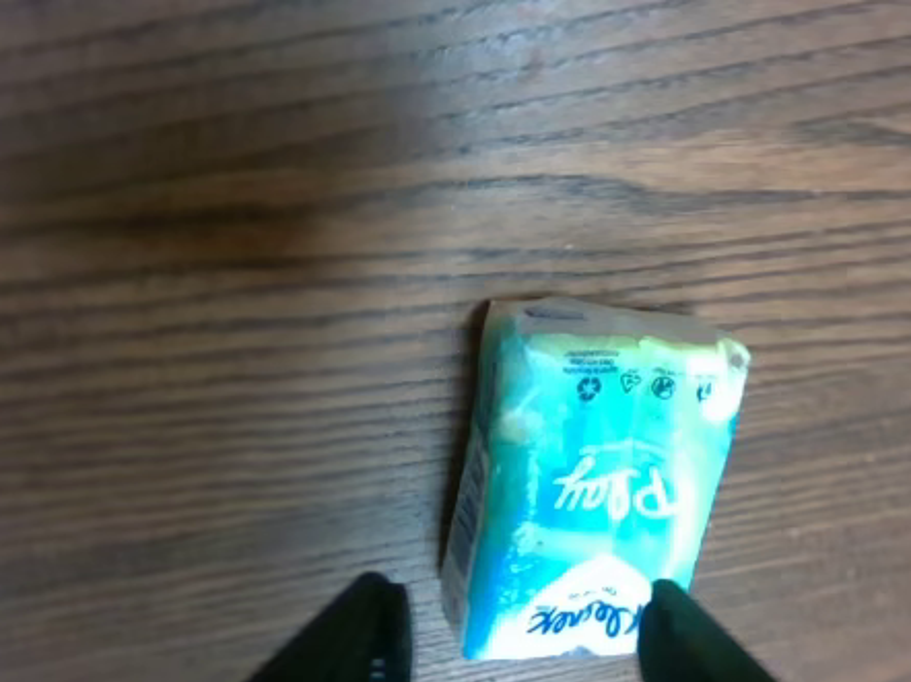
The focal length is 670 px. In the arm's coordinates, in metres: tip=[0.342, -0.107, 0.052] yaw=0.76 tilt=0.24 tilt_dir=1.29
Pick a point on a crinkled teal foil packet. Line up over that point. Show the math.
Crinkled teal foil packet: at (611, 382)
Going straight down, the gripper lands at: (474, 481)
Error right in the picture ≈ 0.025 m
Error up in the picture ≈ 0.020 m
Picture right, in the arm's axes = (cos(yaw), sin(yaw)) = (cos(0.76), sin(0.76)) = (0.725, 0.689)
Picture up, in the arm's axes = (-sin(yaw), cos(yaw)) = (-0.689, 0.725)
Move = error right · picture right + error up · picture up = 0.025 · (0.725, 0.689) + 0.020 · (-0.689, 0.725) = (0.004, 0.032) m
New position = tip + move = (0.342, -0.107) + (0.004, 0.032) = (0.346, -0.075) m
Distance to move = √(0.004² + 0.032²) = 0.032 m
Lined up before moving (within 0.02 m)? 0.032 ≥ 0.02, so no
